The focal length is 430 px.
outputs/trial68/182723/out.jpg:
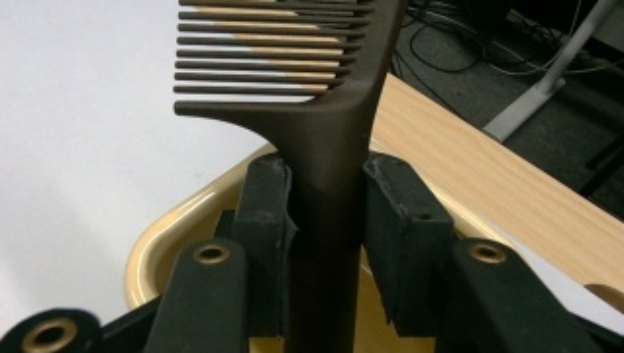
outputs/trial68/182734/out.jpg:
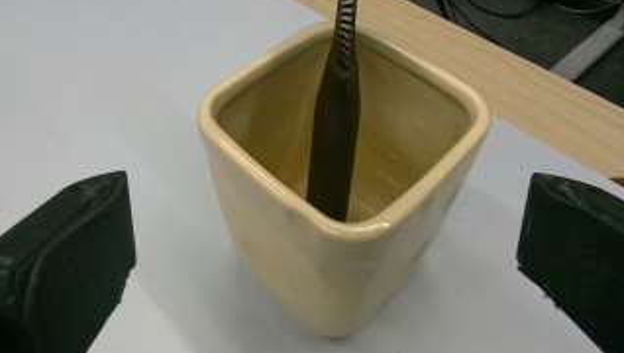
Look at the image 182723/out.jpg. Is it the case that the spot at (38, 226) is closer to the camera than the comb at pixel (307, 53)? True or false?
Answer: False
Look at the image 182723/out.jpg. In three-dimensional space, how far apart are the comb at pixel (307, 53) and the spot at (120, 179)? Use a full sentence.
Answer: Going straight from the comb at pixel (307, 53) to the spot at (120, 179) covers 0.188m.
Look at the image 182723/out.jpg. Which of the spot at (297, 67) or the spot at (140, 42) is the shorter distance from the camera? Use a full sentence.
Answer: Of the spot at (297, 67) and the spot at (140, 42), nearest the camera position is the spot at (297, 67).
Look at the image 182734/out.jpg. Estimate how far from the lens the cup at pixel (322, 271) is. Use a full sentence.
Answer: The cup at pixel (322, 271) appears at a camera distance of 0.140m.
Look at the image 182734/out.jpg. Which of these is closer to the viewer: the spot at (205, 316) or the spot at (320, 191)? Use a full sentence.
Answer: When the spot at (205, 316) and the spot at (320, 191) are compared by distance to the camera, the closer is the spot at (320, 191).
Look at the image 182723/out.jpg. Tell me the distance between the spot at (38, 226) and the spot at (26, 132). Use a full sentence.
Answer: The Euclidean distance from the spot at (38, 226) to the spot at (26, 132) measures 0.071m.
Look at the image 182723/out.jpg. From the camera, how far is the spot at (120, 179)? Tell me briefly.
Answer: Measured from the camera, the spot at (120, 179) is 0.236m away.
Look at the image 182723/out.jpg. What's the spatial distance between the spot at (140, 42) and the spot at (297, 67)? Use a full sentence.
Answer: A straight line from the spot at (140, 42) to the spot at (297, 67) would be 0.278m long.
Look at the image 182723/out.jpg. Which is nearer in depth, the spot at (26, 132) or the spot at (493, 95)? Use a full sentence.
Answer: For the spot at (26, 132) versus the spot at (493, 95), closer to the camera is the spot at (26, 132).
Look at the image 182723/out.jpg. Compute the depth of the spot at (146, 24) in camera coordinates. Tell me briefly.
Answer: The spot at (146, 24) lies at roughly 0.333m from the camera.
